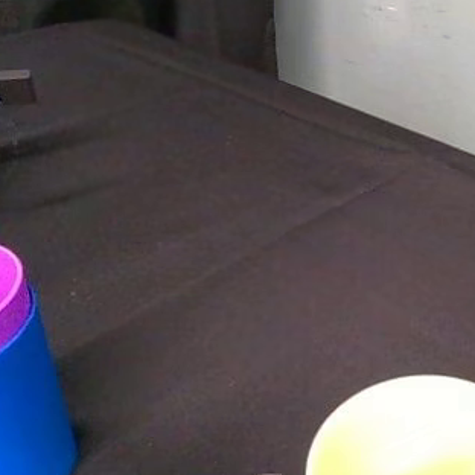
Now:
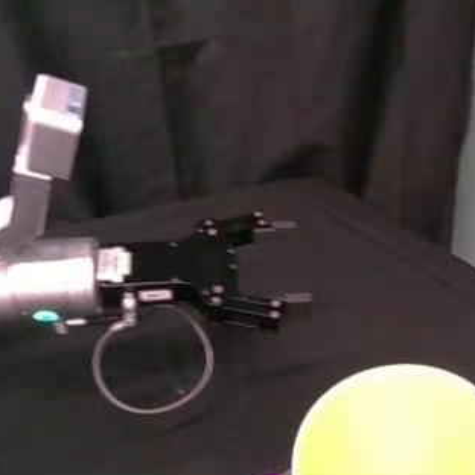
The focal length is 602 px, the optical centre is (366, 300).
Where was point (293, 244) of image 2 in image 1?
[73, 79]
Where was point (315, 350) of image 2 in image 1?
[90, 176]
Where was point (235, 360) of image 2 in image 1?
out of view
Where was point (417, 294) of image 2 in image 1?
[221, 112]
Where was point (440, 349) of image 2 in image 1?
[243, 159]
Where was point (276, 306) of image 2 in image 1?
out of view
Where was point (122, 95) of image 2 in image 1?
out of view
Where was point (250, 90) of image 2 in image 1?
out of view
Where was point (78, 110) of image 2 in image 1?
out of view
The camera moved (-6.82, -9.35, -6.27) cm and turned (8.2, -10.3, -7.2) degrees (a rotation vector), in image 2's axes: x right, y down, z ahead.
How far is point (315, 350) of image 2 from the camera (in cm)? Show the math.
In image 1: (90, 176)
Lens distortion: small
With the camera's turn undone = (90, 176) rotated by (-8.2, 10.3, 7.2) degrees = (227, 244)
Shift in y = 244 - 350 = -106 px
Pixels from centre = 244 - 300 = -56 px
Depth = (focal length * move down - pixels from centre * move ahead) / shift = (602 * (-9.35) - (-56) * (-6.27)) / (-106) = (-5628.7 - 351.12) / (-106) = -5979.82 / (-106) = 56.4 cm
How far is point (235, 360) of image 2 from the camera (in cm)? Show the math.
In image 1: out of view, so can't triangulate
Depth ≈ 54.2 cm
